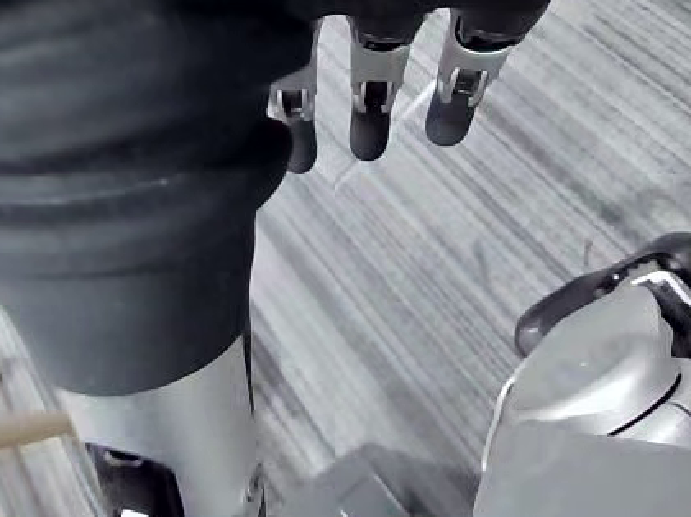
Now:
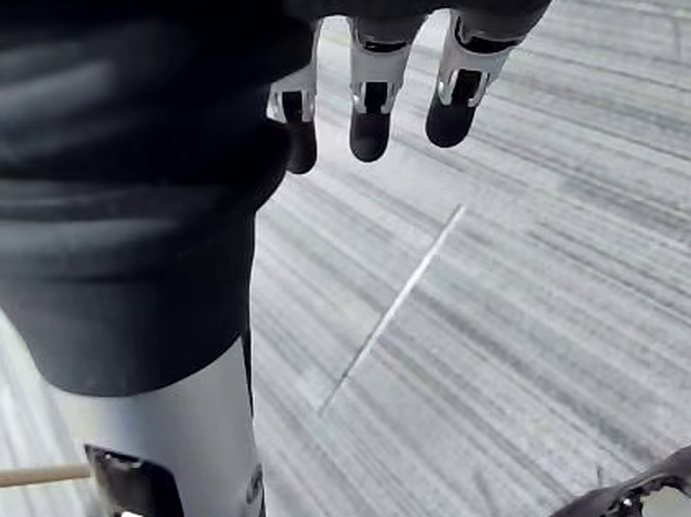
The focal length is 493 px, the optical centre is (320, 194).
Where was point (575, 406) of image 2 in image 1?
[583, 192]
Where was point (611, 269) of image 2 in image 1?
[652, 74]
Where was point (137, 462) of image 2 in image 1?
on the gripper
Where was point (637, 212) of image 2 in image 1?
out of view
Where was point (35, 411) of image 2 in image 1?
hidden
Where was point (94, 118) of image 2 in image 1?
on the gripper
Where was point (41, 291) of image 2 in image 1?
on the gripper
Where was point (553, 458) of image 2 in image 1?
[550, 234]
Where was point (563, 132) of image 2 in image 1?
out of view
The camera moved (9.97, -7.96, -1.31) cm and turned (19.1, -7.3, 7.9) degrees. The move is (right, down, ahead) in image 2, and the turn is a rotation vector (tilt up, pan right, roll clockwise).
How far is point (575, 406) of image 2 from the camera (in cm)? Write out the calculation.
Match in image 1: (583, 192)
Lens distortion: small
Without the rotation = (583, 192) rotated by (-19.1, 7.3, -7.9) degrees = (694, 322)
Parallax in x = 694 − 575 = 119 px
Pixels from centre = 694 − 320 = 374 px
Depth = (focal length × move right − pixels from centre × move ahead) / parallax = (493 × 9.97 − 374 × (-1.31)) / 119 = (4915.21 − (-489.94)) / 119 = 5405.15 / 119 = 45.4 cm
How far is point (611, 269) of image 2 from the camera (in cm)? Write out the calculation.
Match in image 1: (652, 74)
Lens distortion: small
Without the rotation = (652, 74) rotated by (-19.1, 7.3, -7.9) degrees = (725, 186)
Parallax in x = 725 − 611 = 114 px
Pixels from centre = 725 − 320 = 405 px
Depth = (focal length × move right − pixels from centre × move ahead) / parallax = (493 × 9.97 − 405 × (-1.31)) / 114 = (4915.21 − (-530.55)) / 114 = 5445.76 / 114 = 47.8 cm
